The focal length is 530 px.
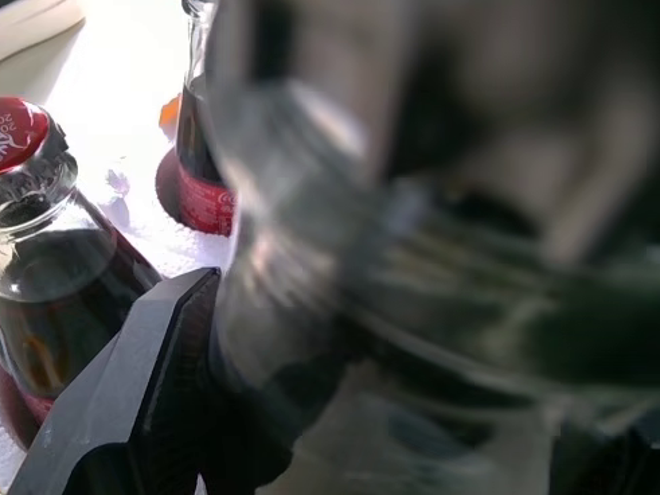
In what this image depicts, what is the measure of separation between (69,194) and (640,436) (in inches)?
4.64

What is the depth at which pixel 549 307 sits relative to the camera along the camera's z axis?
0.066 m

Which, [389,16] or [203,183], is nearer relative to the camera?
[389,16]

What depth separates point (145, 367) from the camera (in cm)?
6.4

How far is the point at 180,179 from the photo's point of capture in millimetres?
194

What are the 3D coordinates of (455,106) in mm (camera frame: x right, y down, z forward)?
(14, -16, 61)

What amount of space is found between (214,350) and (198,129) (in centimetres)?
12.4

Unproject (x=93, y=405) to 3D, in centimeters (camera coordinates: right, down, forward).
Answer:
(-2.8, 1.9, 6.1)

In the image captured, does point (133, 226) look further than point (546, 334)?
Yes

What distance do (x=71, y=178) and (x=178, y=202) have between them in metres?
0.079

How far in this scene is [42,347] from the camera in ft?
0.418

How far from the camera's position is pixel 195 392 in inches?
2.75

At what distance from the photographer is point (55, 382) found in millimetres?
132

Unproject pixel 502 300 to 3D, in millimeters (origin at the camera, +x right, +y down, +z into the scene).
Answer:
(21, 7, 67)

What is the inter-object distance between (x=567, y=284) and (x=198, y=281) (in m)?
0.053

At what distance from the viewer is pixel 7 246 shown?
0.113 meters

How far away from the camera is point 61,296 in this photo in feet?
0.407

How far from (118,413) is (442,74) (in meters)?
0.053

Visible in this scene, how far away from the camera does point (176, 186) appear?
19.8 cm

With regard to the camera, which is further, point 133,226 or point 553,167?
point 133,226
